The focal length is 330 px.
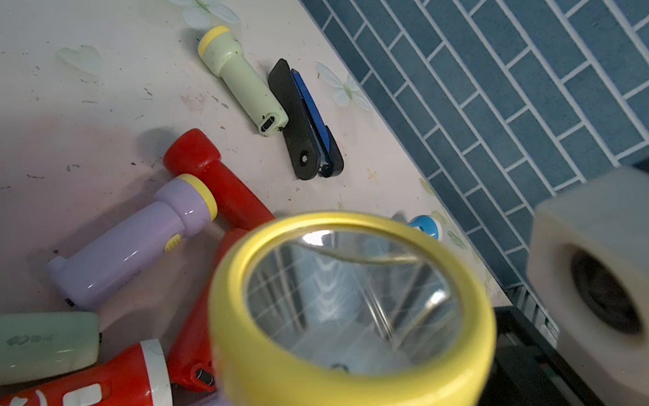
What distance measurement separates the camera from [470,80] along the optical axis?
0.533 meters

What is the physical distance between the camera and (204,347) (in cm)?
23.4

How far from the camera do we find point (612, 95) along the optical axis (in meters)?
0.435

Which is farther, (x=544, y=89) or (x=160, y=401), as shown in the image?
(x=544, y=89)

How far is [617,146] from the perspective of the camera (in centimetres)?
45.0

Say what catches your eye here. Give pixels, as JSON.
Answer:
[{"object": "lilac flashlight", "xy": [350, 353]}]

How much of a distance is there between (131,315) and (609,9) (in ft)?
1.959

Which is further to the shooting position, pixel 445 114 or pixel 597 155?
pixel 445 114

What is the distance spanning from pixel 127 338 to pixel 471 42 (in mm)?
560

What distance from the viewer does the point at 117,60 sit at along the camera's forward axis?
341 millimetres

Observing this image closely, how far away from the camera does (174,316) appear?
26.3cm

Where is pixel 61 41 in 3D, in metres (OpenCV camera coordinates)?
(-0.245, -0.140, 0.317)

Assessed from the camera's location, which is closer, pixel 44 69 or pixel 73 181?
pixel 73 181

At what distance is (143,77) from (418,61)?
422 mm

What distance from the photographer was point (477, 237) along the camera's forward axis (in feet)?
2.022

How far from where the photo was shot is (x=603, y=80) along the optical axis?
0.436m

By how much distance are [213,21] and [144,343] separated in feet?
1.276

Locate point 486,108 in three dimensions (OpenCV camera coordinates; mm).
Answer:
(256, -137, 531)
